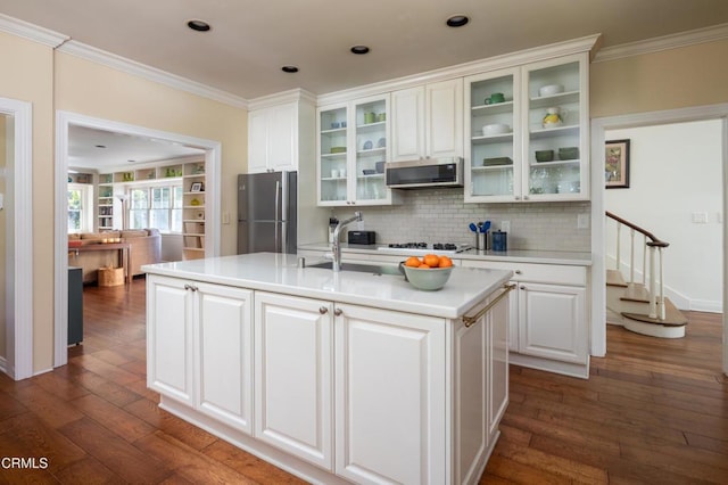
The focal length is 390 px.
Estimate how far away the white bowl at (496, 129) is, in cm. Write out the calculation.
Edge pixels: (481, 131), (510, 127)
Actual span: about 25.7 cm
Span in pixels = sqrt((510 - 481)^2 + (131 - 127)^2) = 29 px
Depth = focal length * actual span / span in pixels = 390 * 25.7 / 29 = 345.6 cm
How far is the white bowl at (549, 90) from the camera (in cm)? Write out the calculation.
Edge pixels: (538, 92), (563, 87)
Actual span: about 20.6 cm
Span in pixels = sqrt((563 - 538)^2 + (92 - 87)^2) = 25 px
Depth = focal length * actual span / span in pixels = 390 * 20.6 / 25 = 321.4 cm
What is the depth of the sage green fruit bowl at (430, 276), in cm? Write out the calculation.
Edge pixels: (403, 270), (451, 272)
Actual span: about 18.8 cm
Span in pixels = sqrt((451 - 403)^2 + (272 - 270)^2) = 48 px
Depth = focal length * actual span / span in pixels = 390 * 18.8 / 48 = 152.8 cm
